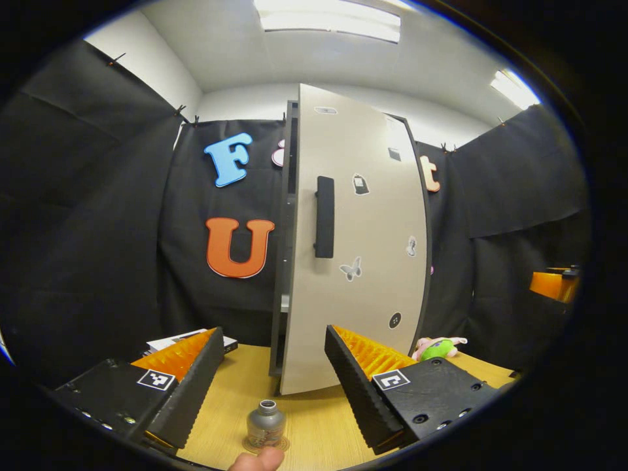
Relative to the camera, the spot at (x=113, y=196) sits at a depth of 0.511 m.
Relative to the camera, the spot at (x=292, y=97) sits at a depth of 1.441 m.
Relative to the camera, the black handle @ (x=324, y=216) sits at a depth of 0.316 m.
Relative to the camera, the spot at (x=120, y=291) sits at a depth of 0.522 m.
Relative to the camera, the spot at (x=220, y=302) sits at a depth of 0.772 m.
Relative to the camera, the spot at (x=439, y=288) sits at a depth of 0.956 m.
